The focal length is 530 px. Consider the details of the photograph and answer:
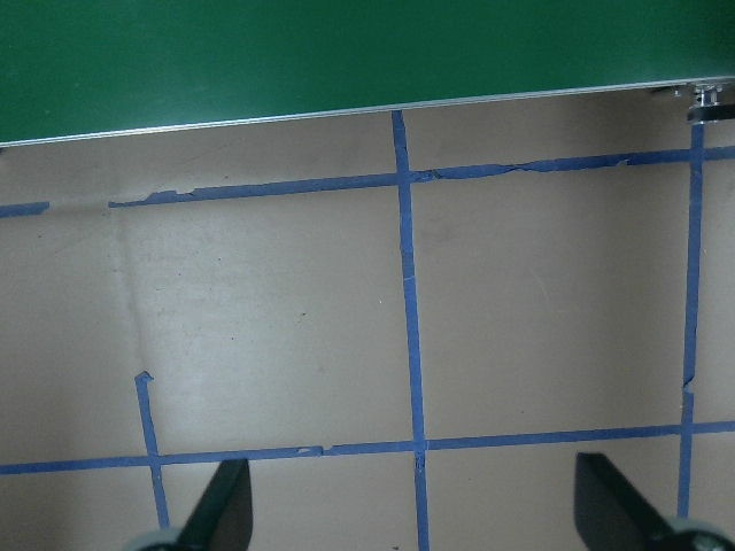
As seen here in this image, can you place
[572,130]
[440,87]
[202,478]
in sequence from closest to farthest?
1. [440,87]
2. [572,130]
3. [202,478]

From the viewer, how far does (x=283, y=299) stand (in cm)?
46.6

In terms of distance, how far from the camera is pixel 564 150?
1.436 feet

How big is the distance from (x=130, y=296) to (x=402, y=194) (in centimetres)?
25.5

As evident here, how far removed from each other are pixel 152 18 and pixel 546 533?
0.543 m

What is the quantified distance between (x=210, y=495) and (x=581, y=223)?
0.400 meters

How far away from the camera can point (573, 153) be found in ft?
1.436

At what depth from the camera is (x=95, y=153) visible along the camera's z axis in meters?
0.446

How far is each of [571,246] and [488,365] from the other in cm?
12.6

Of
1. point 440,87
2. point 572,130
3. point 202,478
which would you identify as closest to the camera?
point 440,87

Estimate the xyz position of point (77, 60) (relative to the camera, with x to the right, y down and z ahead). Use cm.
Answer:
(-20.4, -14.9, 36.6)

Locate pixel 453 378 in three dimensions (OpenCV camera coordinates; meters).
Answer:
(0.072, 0.093, 0.476)

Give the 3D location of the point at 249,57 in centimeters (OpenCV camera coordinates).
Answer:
(-8.3, -14.8, 36.2)

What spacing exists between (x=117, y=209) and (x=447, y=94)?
0.293m

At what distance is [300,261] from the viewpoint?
0.459m

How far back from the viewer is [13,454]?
0.500 metres

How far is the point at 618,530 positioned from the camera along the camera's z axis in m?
0.119

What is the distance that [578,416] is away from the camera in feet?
1.575

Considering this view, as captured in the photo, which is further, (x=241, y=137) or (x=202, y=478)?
(x=202, y=478)

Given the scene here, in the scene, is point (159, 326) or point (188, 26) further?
point (159, 326)

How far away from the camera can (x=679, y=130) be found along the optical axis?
0.433 metres

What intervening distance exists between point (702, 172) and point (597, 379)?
195mm
